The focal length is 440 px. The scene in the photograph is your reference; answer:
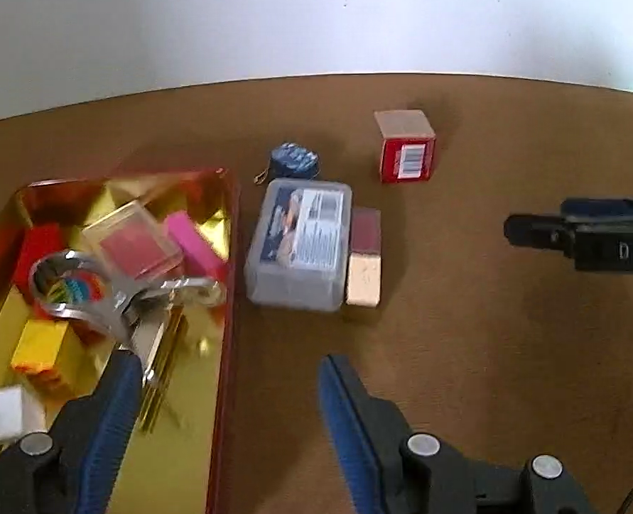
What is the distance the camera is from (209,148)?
385 mm

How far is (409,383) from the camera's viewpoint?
0.242 meters

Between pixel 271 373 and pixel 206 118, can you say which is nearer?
pixel 271 373

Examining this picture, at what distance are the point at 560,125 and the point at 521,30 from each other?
0.129 metres

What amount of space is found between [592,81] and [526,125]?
213mm

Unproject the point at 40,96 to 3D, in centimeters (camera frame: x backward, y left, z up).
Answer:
(-44.0, 33.7, 20.2)

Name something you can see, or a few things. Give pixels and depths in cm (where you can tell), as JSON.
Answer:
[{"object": "clear plastic box", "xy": [298, 243]}, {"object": "clear pink-lidded case", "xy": [134, 246]}, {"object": "red cube box", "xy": [408, 147], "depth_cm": 33.1}, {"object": "brown table", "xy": [486, 392], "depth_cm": 23.7}]

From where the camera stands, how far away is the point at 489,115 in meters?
0.430

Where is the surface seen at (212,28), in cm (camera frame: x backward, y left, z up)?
(-42.0, 10.5, 24.9)

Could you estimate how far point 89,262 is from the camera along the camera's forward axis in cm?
23.5

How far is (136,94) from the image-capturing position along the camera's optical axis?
0.463 meters

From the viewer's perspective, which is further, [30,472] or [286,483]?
[286,483]

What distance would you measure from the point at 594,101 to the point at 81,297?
61.8 cm

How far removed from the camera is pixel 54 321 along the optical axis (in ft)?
0.726

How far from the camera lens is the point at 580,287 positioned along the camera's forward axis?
0.285 meters

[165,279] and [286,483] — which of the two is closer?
[286,483]

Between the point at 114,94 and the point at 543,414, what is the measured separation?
1.739 ft

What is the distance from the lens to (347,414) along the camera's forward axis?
9.3 centimetres
